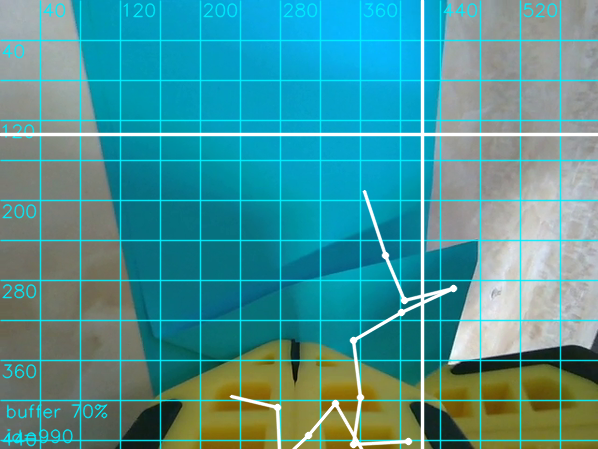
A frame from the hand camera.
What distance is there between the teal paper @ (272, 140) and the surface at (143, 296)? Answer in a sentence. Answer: The distance from the teal paper @ (272, 140) to the surface at (143, 296) is 1.6 inches.
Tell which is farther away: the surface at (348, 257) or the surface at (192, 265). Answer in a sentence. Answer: Looking at the surface at (348, 257) and the surface at (192, 265), the one further back is the surface at (348, 257).
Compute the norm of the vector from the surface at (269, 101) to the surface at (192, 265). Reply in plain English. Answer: Straight-line distance, the surface at (269, 101) to the surface at (192, 265): 1.5 inches.
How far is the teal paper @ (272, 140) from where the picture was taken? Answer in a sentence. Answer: The distance between the camera and the teal paper @ (272, 140) comes out to 3.2 inches.
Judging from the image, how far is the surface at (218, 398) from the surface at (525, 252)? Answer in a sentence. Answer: Measured point to point, the surface at (218, 398) and the surface at (525, 252) are 8.4 inches apart.
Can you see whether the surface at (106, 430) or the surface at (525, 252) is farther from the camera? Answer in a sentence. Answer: Seen from the camera, of the surface at (106, 430) and the surface at (525, 252) the further one is the surface at (525, 252).
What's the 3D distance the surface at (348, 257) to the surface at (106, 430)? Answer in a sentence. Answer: The surface at (348, 257) and the surface at (106, 430) are 2.8 inches apart.
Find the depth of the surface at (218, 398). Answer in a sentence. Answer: The depth of the surface at (218, 398) is 2.7 inches.
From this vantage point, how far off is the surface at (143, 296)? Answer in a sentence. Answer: From where the picture was taken, the surface at (143, 296) is about 2.7 inches away.
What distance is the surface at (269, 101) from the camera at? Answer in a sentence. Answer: The estimated depth of the surface at (269, 101) from the camera is 3.1 inches.
